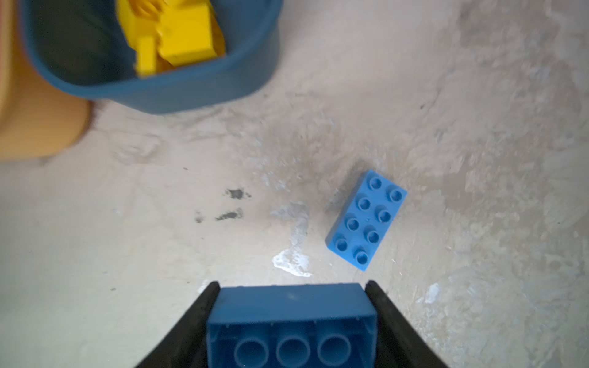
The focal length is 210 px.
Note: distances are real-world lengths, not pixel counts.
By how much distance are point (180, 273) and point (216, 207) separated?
62mm

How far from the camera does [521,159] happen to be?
0.537ft

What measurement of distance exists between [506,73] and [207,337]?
26.0 centimetres

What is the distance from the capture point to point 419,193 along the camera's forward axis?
0.550 ft

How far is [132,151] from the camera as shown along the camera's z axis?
7.40 inches

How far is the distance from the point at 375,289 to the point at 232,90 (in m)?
0.149

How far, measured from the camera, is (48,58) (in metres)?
0.126

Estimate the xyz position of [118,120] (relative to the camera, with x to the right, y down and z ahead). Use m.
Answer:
(-0.159, -0.052, 0.190)

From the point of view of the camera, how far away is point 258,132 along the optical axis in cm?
18.0

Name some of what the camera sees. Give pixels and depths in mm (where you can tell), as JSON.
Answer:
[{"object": "blue brick", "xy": [291, 321]}, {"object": "counter", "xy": [127, 254], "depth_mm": 183}]

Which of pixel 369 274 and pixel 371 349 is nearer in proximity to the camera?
pixel 371 349

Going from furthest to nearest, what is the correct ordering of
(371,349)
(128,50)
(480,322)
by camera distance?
(128,50) > (480,322) > (371,349)

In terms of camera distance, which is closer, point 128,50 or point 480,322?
point 480,322

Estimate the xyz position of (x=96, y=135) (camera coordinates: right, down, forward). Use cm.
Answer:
(-18.0, -4.0, 19.1)

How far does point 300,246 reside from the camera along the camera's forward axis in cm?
17.2

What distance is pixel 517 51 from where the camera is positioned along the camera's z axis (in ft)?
0.553

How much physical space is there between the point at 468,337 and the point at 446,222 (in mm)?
83

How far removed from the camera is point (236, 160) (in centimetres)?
18.0
